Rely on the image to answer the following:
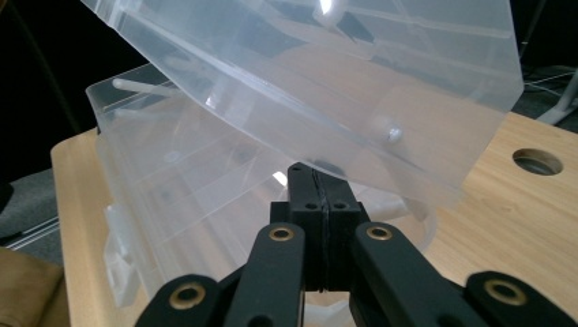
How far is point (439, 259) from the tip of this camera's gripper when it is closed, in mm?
233

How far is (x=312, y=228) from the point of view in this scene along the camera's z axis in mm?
80

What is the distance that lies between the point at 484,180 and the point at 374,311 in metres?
0.35

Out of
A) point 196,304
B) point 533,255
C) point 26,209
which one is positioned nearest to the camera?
point 196,304

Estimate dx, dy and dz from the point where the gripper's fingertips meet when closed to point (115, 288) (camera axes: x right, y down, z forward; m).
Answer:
(-0.153, 0.097, 0.133)

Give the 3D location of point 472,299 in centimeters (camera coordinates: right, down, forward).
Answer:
(3.3, 2.5, 5.3)

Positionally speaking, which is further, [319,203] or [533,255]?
[533,255]

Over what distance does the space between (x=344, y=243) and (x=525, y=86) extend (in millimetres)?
2037

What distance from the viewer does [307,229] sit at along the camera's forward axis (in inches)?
3.14

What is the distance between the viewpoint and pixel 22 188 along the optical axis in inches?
58.92

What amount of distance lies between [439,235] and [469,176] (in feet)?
0.33

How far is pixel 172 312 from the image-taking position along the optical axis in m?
0.05

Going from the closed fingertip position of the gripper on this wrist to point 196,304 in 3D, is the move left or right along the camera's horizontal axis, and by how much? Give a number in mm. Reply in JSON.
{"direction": "left", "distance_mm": 25}

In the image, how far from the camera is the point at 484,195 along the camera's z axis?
0.33 meters

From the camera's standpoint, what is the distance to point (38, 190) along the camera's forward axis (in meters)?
1.47

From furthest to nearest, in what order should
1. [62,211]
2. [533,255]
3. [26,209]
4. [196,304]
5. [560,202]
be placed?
[26,209]
[62,211]
[560,202]
[533,255]
[196,304]

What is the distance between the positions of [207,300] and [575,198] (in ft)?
1.35

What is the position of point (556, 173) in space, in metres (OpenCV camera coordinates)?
(0.316, 0.012, 0.347)

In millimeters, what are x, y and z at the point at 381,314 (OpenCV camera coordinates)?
(20, 33, 65)

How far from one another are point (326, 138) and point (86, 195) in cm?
43.6

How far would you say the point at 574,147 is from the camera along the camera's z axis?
14.41 inches

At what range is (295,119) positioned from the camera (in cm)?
9.6

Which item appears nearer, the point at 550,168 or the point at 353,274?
the point at 353,274

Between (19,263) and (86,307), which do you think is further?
(19,263)

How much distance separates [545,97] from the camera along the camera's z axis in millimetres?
1498

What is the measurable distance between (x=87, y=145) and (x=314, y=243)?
0.56m

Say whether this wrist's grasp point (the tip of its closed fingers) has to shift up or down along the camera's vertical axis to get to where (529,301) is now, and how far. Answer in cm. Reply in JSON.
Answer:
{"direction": "down", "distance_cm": 1.7}
